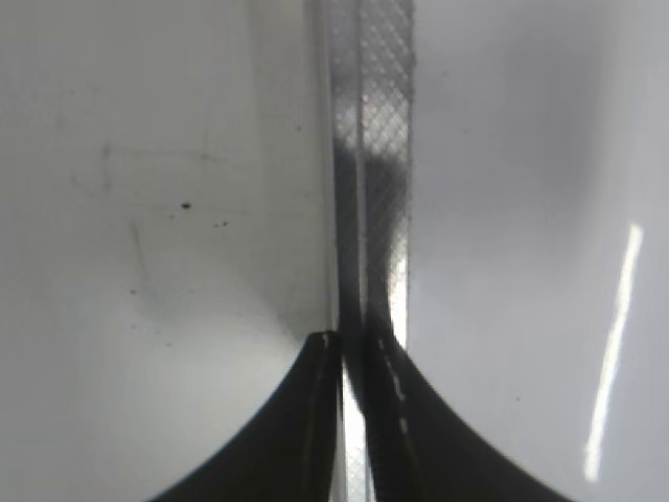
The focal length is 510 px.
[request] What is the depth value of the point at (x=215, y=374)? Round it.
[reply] Around 13 cm
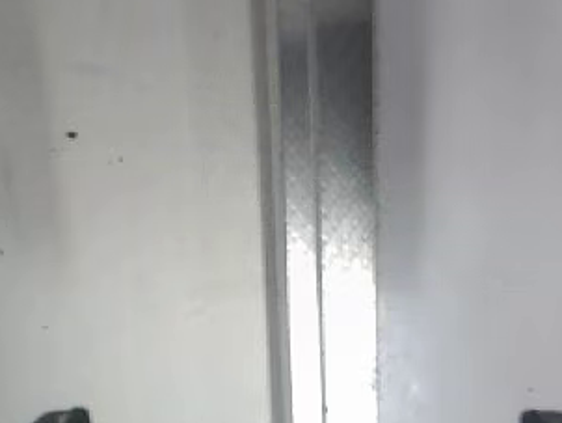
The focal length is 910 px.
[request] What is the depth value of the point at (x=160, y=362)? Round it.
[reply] Around 16 cm
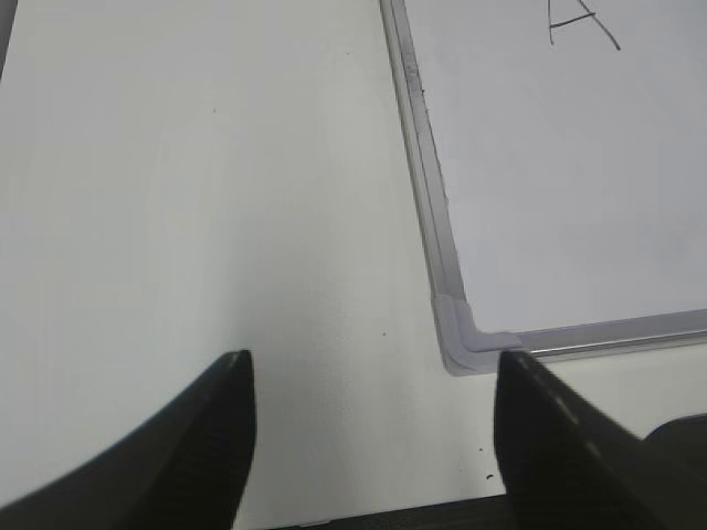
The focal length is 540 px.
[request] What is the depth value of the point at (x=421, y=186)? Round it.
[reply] Around 37 cm
